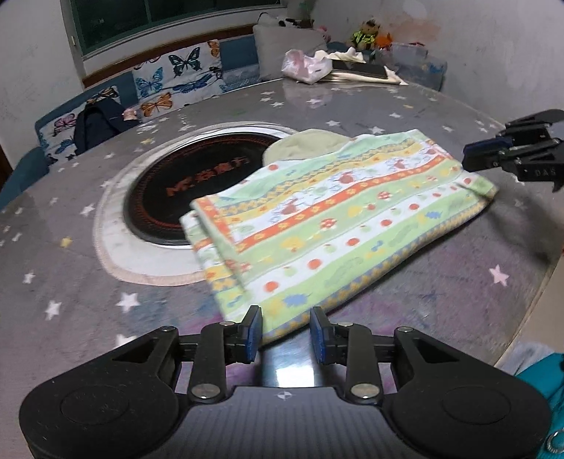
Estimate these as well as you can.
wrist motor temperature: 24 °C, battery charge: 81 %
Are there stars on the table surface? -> Yes, there are stars.
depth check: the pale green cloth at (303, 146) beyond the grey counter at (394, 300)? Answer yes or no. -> yes
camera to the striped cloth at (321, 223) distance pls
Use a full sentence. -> The camera sees the striped cloth at (321, 223) at a depth of 0.223 m.
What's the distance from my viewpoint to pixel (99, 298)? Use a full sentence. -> Pixel (99, 298) lies at roughly 0.210 m from the camera.
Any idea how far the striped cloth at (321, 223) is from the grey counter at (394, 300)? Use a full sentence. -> The Euclidean distance from the striped cloth at (321, 223) to the grey counter at (394, 300) measures 0.085 m.
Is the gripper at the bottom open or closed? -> The gripper is open.
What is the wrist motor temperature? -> 24 °C
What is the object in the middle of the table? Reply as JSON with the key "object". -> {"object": "striped cloth"}
